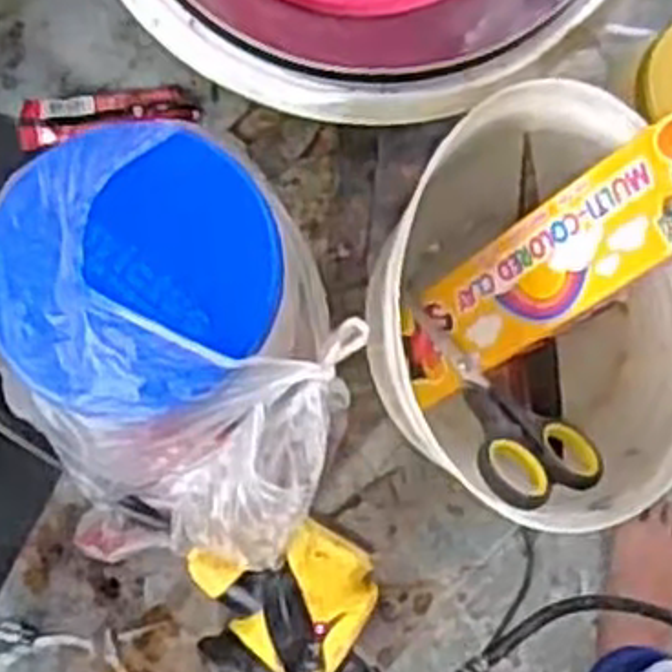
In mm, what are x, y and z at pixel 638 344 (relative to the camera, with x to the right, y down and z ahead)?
(152, 4, 604)

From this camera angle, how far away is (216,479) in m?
0.540

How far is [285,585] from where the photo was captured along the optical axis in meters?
0.567

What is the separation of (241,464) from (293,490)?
0.080ft

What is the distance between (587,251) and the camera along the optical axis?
1.615 feet

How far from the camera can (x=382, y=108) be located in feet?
1.721

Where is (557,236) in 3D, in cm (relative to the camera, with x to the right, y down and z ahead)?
(9.3, -4.2, 50.4)

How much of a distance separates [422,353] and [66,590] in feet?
0.685

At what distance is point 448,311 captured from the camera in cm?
56.8

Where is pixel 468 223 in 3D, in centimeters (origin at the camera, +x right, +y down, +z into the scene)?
(6.7, -5.7, 61.3)

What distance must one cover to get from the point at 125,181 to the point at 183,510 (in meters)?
0.150

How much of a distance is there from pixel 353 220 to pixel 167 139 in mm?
152

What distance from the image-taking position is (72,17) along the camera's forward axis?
63.9cm

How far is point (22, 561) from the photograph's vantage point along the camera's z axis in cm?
61.3

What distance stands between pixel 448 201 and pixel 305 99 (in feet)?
0.388

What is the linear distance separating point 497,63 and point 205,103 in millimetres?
174

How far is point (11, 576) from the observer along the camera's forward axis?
612 millimetres

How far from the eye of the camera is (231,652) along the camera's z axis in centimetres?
57.8
